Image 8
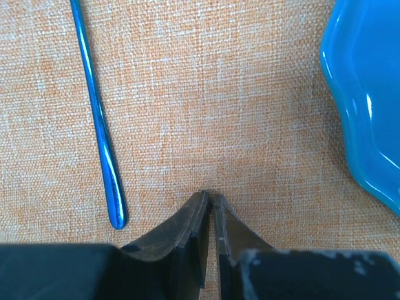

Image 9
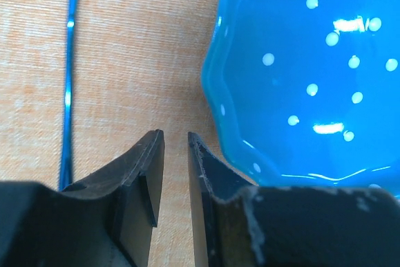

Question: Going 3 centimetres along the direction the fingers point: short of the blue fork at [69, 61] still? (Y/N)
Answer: Y.

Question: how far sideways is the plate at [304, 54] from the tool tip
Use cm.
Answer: Roughly 8.1 centimetres right.

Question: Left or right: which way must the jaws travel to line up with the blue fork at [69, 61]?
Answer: Left, that's it.

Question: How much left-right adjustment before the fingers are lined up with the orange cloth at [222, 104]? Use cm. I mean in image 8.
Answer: Estimate: 0.6 centimetres right.

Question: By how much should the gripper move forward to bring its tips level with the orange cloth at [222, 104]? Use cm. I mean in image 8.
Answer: 2.7 centimetres along the approach axis.

